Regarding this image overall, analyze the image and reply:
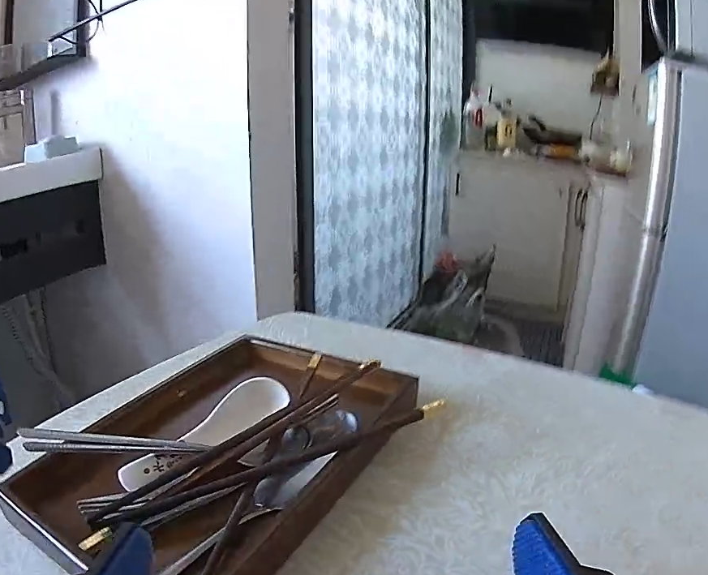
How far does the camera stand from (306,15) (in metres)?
0.95

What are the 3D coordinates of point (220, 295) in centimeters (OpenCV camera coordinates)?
(-24.5, 1.1, 90.5)

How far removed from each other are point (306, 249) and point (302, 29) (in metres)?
0.49

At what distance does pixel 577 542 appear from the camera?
25.4 cm

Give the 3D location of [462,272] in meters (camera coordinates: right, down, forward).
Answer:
(0.433, -0.066, 1.970)

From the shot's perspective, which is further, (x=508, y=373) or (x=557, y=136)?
(x=557, y=136)

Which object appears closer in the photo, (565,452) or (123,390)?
(565,452)

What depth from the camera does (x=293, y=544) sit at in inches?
9.78

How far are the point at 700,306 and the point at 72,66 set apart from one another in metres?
1.35

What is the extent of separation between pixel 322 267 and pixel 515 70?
1856 millimetres

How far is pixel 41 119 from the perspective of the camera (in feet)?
3.23

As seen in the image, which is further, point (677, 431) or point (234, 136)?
point (234, 136)

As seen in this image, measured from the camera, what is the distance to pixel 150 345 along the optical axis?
1.03 m

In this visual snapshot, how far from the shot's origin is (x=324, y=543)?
0.26 meters

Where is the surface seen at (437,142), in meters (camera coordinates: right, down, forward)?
(0.341, -0.605, 1.978)

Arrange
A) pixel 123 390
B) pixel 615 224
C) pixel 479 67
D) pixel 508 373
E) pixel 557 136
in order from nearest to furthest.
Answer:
pixel 123 390 < pixel 508 373 < pixel 615 224 < pixel 557 136 < pixel 479 67

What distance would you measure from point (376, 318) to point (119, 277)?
84.4 centimetres

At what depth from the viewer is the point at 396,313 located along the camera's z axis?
1783 mm

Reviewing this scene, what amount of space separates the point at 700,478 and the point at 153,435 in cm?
43.5

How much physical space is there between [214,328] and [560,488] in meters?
0.76

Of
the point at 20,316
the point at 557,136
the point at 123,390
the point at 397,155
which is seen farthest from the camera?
the point at 557,136

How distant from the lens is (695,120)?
0.69 metres

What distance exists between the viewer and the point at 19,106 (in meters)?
0.91
